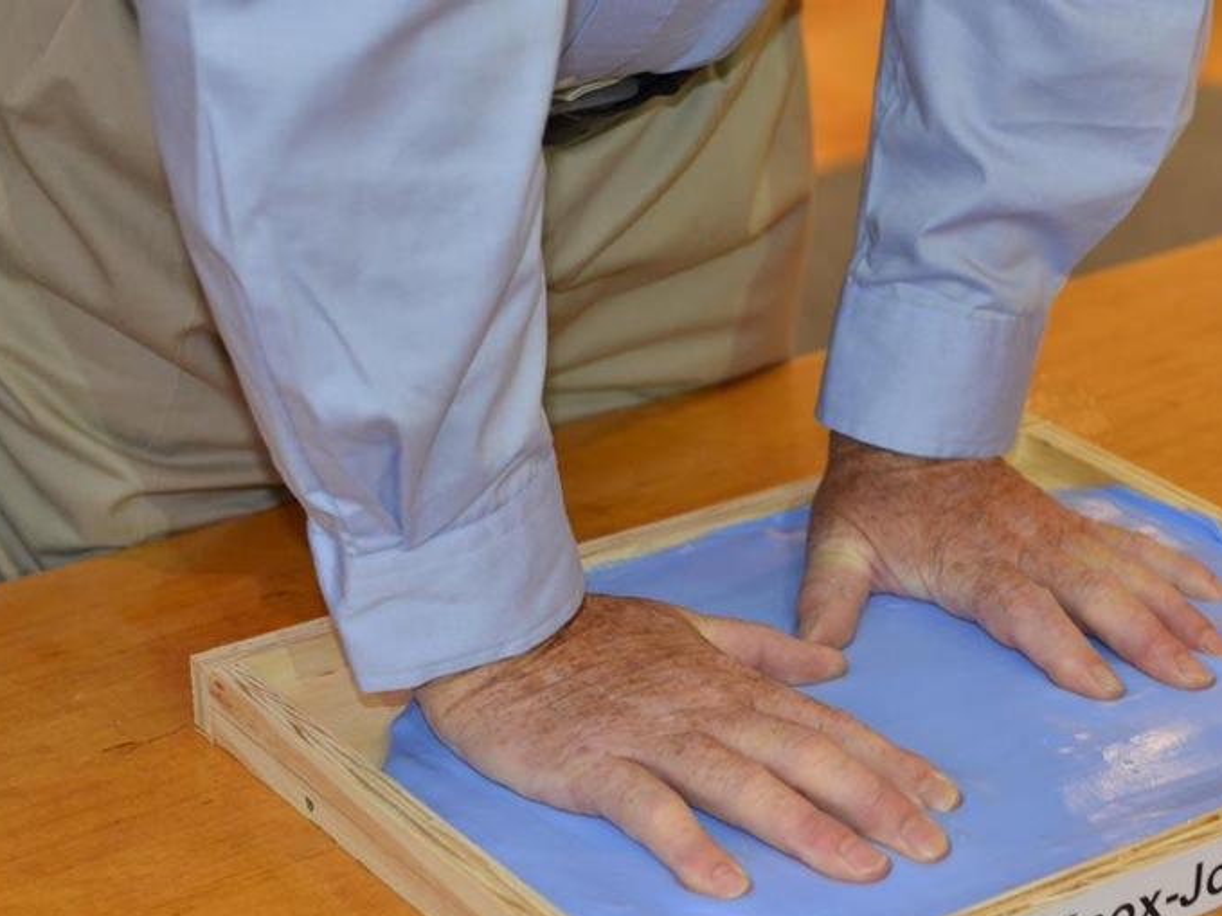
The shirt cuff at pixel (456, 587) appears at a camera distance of 1.46m.
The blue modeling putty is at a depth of 1.54m.
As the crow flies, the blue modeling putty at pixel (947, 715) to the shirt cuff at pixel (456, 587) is 0.22m.
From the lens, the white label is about 1.41m away.
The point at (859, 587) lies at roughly 1.62m from the camera.
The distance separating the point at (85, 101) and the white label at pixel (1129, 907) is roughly 0.59m.
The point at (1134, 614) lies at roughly 1.59m from the camera.
